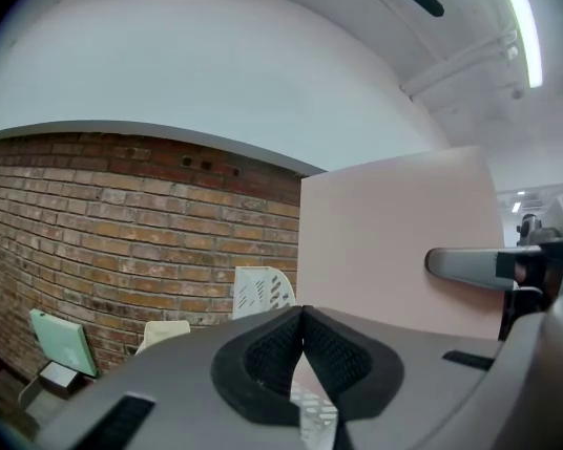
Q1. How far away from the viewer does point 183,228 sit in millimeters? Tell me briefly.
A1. The camera's distance to point 183,228 comes out to 530 millimetres.

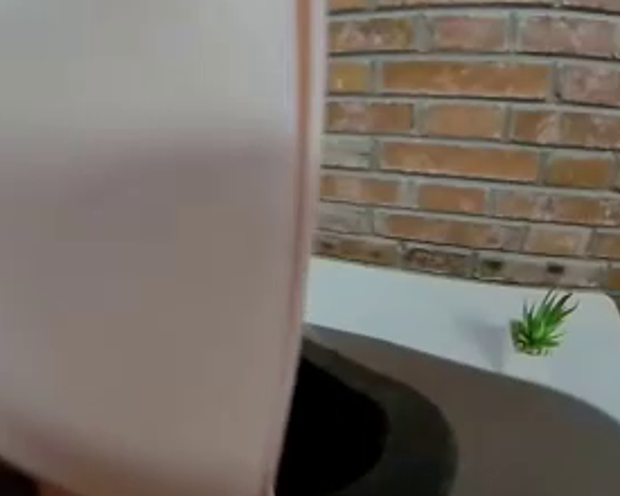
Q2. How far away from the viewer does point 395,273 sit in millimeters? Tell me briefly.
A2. The camera's distance to point 395,273 comes out to 562 millimetres.

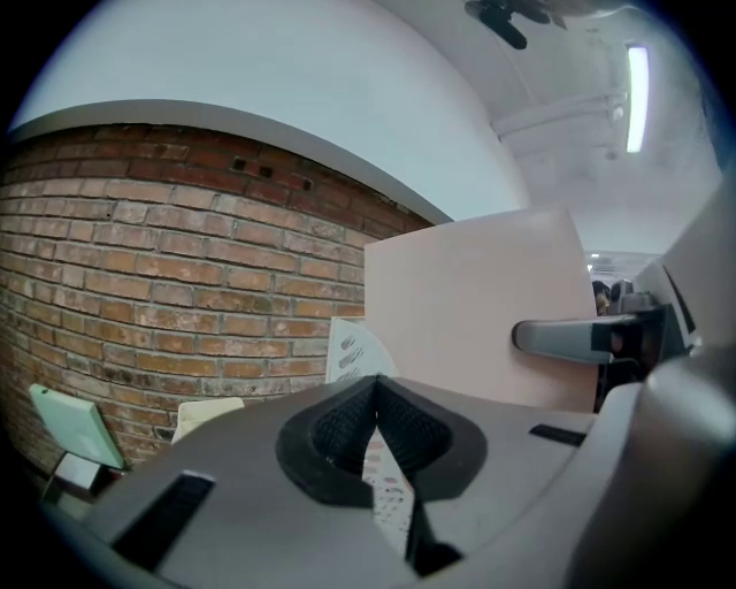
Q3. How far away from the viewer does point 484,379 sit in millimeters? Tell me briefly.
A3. The camera's distance to point 484,379 comes out to 135 millimetres.

